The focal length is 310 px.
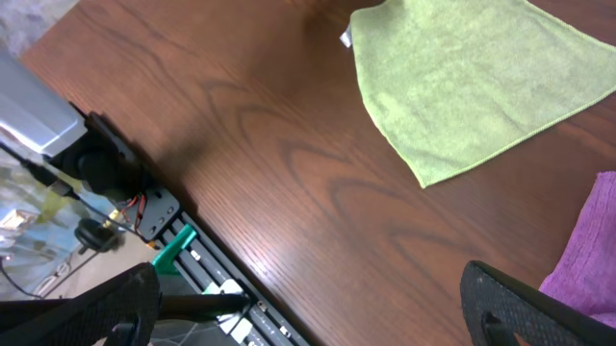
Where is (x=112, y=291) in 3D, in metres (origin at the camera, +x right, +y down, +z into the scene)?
(-0.046, 0.029, 0.074)

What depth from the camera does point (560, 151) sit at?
14.81 inches

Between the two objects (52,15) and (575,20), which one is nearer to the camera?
(575,20)

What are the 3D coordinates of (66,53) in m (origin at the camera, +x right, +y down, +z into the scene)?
(-0.526, -0.262, 0.682)

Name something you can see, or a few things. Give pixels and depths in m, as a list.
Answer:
- cloth (599, 255): 0.323 m

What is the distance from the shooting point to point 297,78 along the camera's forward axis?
0.508 meters

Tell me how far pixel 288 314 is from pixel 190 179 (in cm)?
25.4

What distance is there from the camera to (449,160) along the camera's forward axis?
0.404m

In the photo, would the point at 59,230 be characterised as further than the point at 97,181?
Yes

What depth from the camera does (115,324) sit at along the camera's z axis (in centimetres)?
7.5

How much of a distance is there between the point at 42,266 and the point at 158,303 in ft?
5.697

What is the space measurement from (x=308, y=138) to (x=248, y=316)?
0.254 meters

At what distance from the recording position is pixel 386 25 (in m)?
0.500

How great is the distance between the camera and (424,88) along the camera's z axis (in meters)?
0.446

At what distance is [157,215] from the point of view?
1.472 feet

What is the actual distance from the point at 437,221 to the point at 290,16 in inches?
16.80

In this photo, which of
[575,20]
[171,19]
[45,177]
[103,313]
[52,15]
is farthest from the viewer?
[52,15]

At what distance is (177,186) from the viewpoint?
0.493 metres
